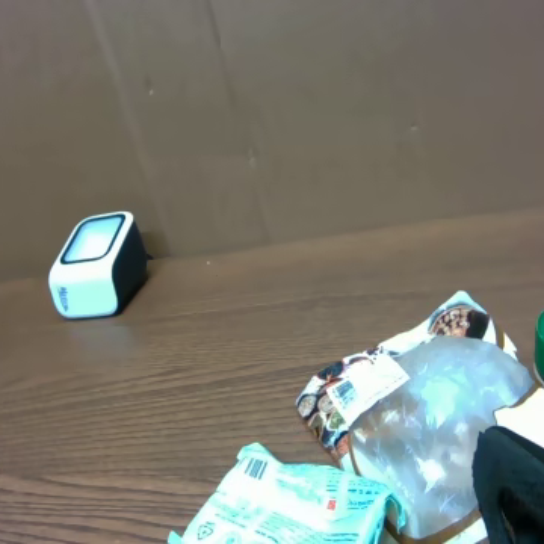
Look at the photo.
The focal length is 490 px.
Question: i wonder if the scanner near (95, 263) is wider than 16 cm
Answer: No.

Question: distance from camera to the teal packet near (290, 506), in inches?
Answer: It's roughly 10.4 in from the lens.

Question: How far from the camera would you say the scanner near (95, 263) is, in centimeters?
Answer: Somewhere near 56.5 cm.

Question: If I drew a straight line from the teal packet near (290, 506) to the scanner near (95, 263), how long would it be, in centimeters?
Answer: Just about 38.2 cm.

